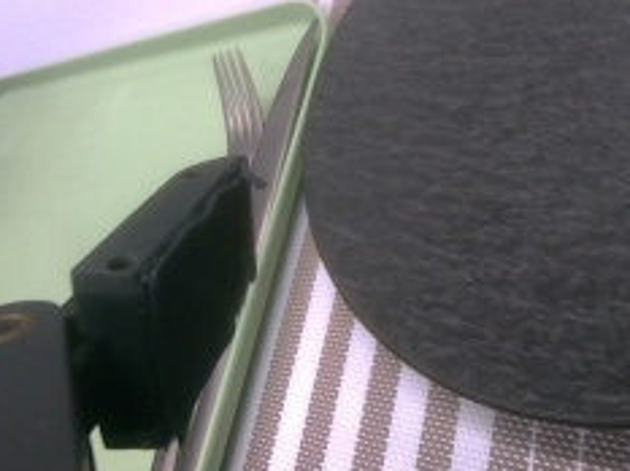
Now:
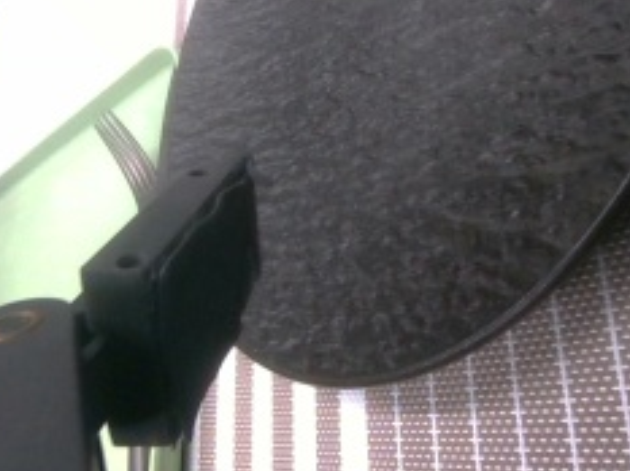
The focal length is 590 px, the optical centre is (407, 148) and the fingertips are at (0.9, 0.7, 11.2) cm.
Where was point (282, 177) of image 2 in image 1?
[443, 178]
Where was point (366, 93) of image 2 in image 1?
[564, 127]
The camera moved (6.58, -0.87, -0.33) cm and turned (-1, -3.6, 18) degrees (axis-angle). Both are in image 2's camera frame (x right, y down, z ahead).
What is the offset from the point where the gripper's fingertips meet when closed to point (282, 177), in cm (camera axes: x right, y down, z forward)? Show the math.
In image 1: (443, 178)
Lens distortion: small
Without the rotation = (443, 178) rotated by (1, 3.6, -18) degrees = (486, 150)
Disparity in x = 486 - 282 = 204 px
Pixels from centre = 486 - 407 = 79 px
Depth = (focal length × move right - pixels from centre × move ahead) / disparity = (590 × 6.58 - 79 × (-0.33)) / 204 = (3882.2 - (-26.07)) / 204 = 3908.27 / 204 = 19.2 cm
Right of the camera = (x - centre x) × depth / focal length = (282 - 407) × 19.2 / 590 = -4.1 cm
Down from the camera = (y - centre y) × depth / focal length = (177 - 148) × 19.2 / 590 = 0.9 cm
From the fingertips = (right, down, depth) - fingertips = (-4.1, 0.9, 19.2) - (0.9, 0.7, 11.2) = (-5.0, 0.2, 8.0) cm
Would the fingertips close on that exact spot? no
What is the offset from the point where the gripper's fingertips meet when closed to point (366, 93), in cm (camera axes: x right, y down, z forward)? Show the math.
In image 1: (564, 127)
Lens distortion: small
Without the rotation = (564, 127) rotated by (1, 3.6, -18) degrees = (588, 62)
Disparity in x = 588 - 366 = 222 px
Pixels from centre = 588 - 407 = 181 px
Depth = (focal length × move right - pixels from centre × move ahead) / disparity = (590 × 6.58 - 181 × (-0.33)) / 222 = (3882.2 - (-59.73)) / 222 = 3941.93 / 222 = 17.8 cm
Right of the camera = (x - centre x) × depth / focal length = (366 - 407) × 17.8 / 590 = -1.2 cm
Down from the camera = (y - centre y) × depth / focal length = (93 - 148) × 17.8 / 590 = -1.7 cm
From the fingertips = (right, down, depth) - fingertips = (-1.2, -1.7, 17.8) - (0.9, 0.7, 11.2) = (-2.1, -2.4, 6.6) cm
Would the fingertips close on that exact spot? no
